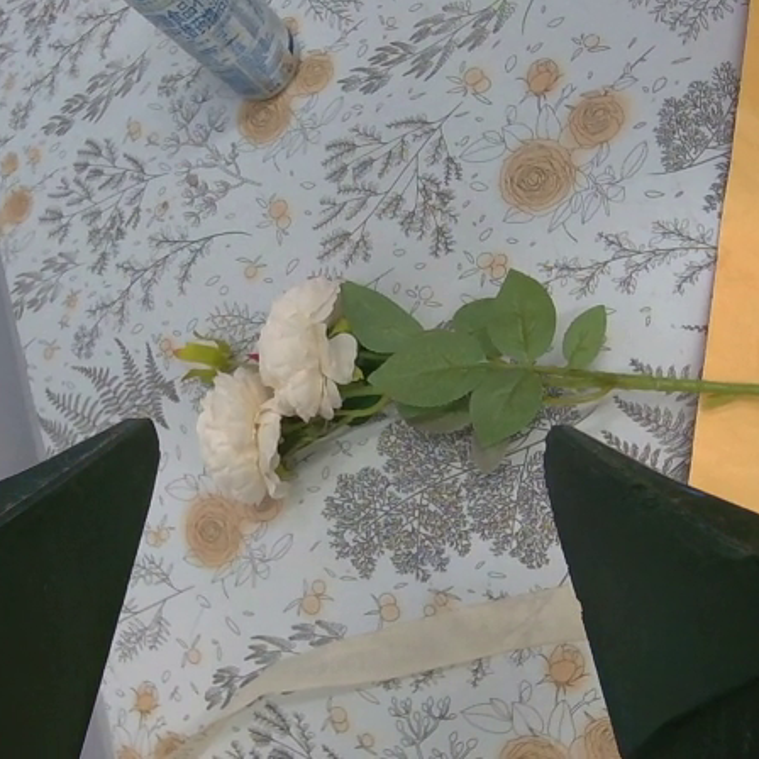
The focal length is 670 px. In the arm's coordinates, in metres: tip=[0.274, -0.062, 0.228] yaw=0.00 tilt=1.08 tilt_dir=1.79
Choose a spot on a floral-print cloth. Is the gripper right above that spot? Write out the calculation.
Floral-print cloth: pixel (500, 107)
Spot straight below the gripper: (506, 454)
Error right in the image ≈ 0.004 m
Error up in the image ≈ 0.189 m
Image right, in the arm's axes = (cos(yaw), sin(yaw)) = (cos(0.00), sin(0.00)) = (1.000, 0.000)
Image up, in the arm's axes = (-sin(yaw), cos(yaw)) = (0.000, 1.000)
Move = error right × image right + error up × image up = 0.004 × (1.000, 0.000) + 0.189 × (0.000, 1.000) = (0.004, 0.189) m
Goal = tip + move = (0.274, -0.062) + (0.004, 0.189) = (0.278, 0.127) m
Distance to move = √(0.004² + 0.189²) = 0.189 m
Lined up (within 0.02 m)? 0.189 ≥ 0.02, so no
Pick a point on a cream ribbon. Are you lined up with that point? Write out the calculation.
Cream ribbon: pixel (546, 615)
Spot straight below the gripper: (506, 454)
Error right in the image ≈ 0.017 m
Error up in the image ≈ -0.079 m
Image right, in the arm's axes = (cos(yaw), sin(yaw)) = (cos(0.00), sin(0.00)) = (1.000, 0.000)
Image up, in the arm's axes = (-sin(yaw), cos(yaw)) = (0.000, 1.000)
Move = error right × image right + error up × image up = 0.017 × (1.000, 0.000) + (-0.079) × (0.000, 1.000) = (0.017, -0.079) m
Goal = tip + move = (0.274, -0.062) + (0.017, -0.079) = (0.291, -0.141) m
Distance to move = √(0.017² + (-0.079)²) = 0.081 m
Lined up (within 0.02 m)? 0.081 ≥ 0.02, so no
